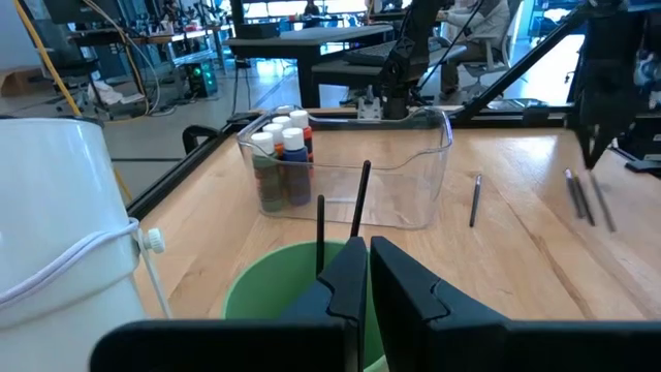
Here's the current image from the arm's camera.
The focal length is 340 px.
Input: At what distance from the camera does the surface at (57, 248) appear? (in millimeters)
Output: Approximately 162 millimeters.
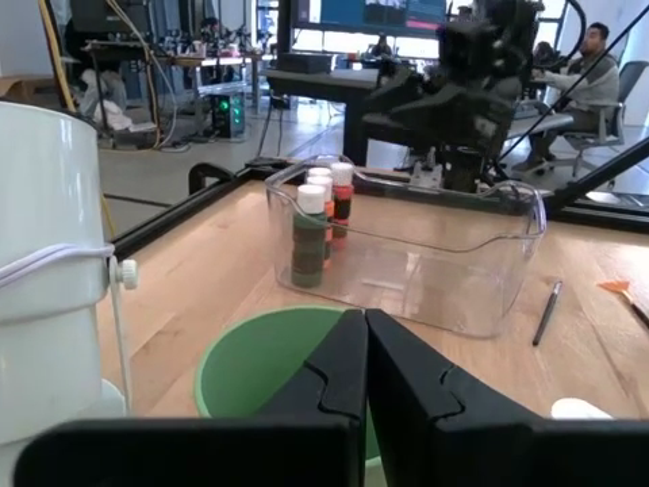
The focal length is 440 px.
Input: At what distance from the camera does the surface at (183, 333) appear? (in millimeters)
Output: Approximately 374 millimeters.
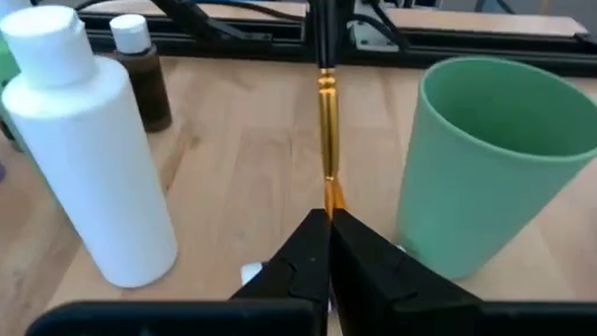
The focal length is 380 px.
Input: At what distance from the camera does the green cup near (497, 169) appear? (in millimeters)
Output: Approximately 160 millimeters.
